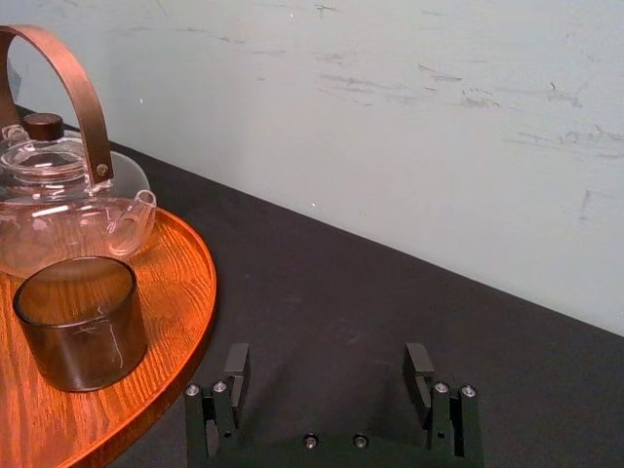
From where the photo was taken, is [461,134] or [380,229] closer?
[461,134]

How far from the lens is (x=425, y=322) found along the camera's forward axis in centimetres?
33.1

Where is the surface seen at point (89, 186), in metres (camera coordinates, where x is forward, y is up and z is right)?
(0.294, 0.041, -0.173)

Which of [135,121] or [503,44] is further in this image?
[135,121]

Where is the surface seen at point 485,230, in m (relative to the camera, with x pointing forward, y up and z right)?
(0.369, 0.009, 0.165)

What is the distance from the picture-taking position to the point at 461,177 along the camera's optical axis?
1.177 feet

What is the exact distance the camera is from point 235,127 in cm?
46.4

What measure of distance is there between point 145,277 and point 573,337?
14.87 inches

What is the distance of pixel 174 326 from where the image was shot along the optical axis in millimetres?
293

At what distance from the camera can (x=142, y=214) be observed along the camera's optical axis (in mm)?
290

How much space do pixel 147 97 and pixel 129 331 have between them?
1.274ft

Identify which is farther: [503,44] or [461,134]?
[461,134]

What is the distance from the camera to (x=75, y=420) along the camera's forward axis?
0.736 feet

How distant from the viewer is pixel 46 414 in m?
0.226

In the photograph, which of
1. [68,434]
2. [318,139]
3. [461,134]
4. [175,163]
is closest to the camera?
[68,434]

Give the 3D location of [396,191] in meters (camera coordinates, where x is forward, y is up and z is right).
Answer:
(0.397, 0.050, 0.085)

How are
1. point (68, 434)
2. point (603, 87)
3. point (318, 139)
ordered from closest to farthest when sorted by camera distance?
point (68, 434) < point (603, 87) < point (318, 139)

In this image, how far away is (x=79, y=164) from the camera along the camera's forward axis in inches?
11.76

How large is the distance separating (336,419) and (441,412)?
0.114m

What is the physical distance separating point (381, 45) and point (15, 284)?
0.374m

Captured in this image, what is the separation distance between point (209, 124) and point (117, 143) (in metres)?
0.207

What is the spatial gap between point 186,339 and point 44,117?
20.8 centimetres

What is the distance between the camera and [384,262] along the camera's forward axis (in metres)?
0.400
